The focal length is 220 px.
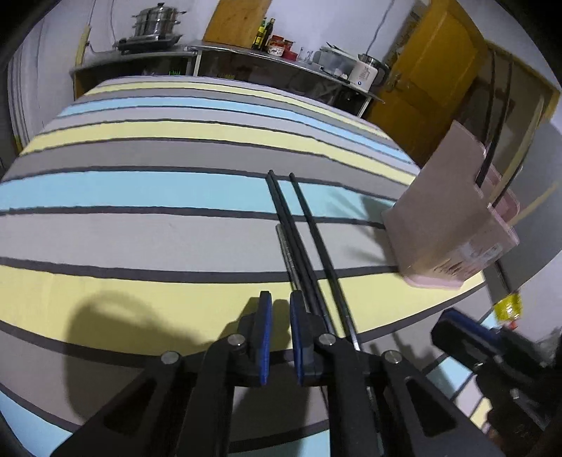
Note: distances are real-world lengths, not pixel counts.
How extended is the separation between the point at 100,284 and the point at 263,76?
1.474 metres

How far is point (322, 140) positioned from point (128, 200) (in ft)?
0.882

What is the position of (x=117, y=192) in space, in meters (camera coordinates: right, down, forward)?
(-0.127, -0.039, 0.135)

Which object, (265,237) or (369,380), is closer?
(369,380)

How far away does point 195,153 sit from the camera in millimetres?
188

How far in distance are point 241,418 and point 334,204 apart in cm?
19.1

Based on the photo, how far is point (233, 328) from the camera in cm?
11.3

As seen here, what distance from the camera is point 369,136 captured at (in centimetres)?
41.6

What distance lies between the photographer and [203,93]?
293 millimetres

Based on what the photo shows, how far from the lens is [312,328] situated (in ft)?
0.290

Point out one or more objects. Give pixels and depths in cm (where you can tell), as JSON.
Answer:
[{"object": "thin metal utensil", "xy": [285, 247], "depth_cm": 15.6}, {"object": "yellow door", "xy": [431, 81]}, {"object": "striped table", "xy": [141, 190], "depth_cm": 14.4}]

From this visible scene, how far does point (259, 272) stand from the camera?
0.138m

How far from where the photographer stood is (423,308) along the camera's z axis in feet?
0.537

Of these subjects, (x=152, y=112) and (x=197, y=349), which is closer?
(x=197, y=349)

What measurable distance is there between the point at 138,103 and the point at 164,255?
0.272 m

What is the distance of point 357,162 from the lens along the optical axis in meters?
0.290

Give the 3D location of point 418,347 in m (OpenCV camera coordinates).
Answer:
(0.119, 0.090, 0.137)

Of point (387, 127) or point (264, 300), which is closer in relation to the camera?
point (264, 300)
